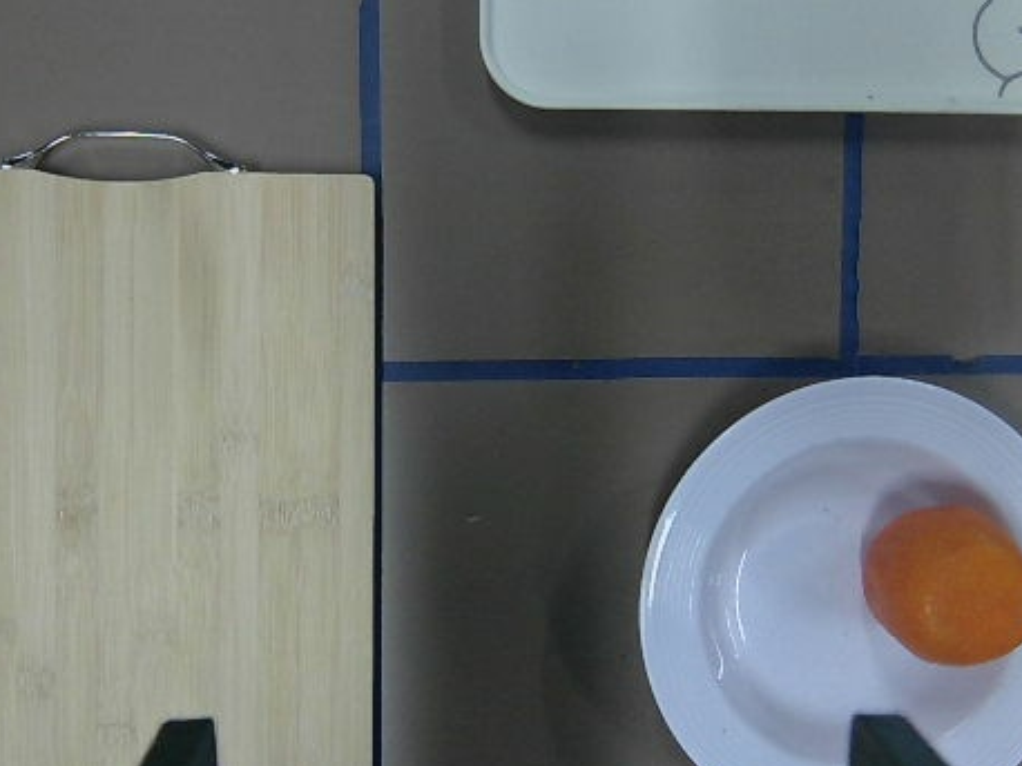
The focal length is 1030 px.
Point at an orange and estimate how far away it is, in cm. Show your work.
Pixel: (951, 586)
Edges: (898, 640), (1006, 532)
Span in the image = sqrt((1006 - 898)^2 + (640 - 532)^2) = 153 px
Physical span ≈ 7.0 cm
Depth = focal length * physical span / span in the image = 1030 * 7.0 / 153 = 47.1 cm
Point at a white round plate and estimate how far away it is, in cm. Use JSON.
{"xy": [766, 648], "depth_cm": 52.3}
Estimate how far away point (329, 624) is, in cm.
50.2
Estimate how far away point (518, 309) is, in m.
0.513
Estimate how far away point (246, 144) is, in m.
0.500
